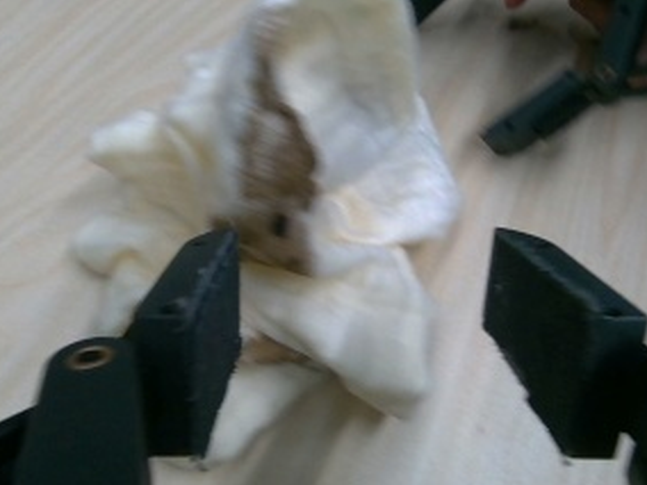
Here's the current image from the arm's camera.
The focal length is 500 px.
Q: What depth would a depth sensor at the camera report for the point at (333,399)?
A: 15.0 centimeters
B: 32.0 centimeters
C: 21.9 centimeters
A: A
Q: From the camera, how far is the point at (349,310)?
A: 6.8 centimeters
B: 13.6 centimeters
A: B
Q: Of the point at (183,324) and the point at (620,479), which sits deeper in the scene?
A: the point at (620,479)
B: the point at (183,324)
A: A
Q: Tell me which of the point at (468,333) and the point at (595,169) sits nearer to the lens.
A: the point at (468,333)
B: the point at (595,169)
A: A
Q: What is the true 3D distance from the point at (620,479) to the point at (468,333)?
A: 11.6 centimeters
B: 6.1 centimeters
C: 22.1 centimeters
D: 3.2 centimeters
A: B
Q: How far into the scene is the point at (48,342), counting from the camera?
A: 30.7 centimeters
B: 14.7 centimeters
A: B
